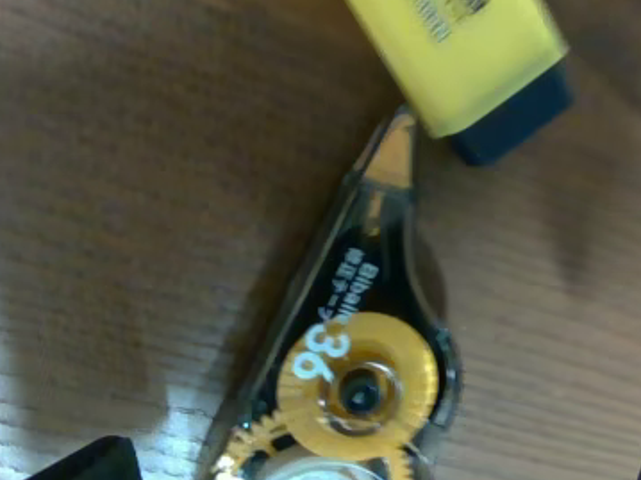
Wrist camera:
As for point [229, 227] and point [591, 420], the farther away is point [591, 420].
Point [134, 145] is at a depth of 10.0 cm.
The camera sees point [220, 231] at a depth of 10.6 cm.
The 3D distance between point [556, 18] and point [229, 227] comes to 7.0 cm.
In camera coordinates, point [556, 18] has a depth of 10.3 cm.
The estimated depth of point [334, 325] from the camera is 9.9 cm.
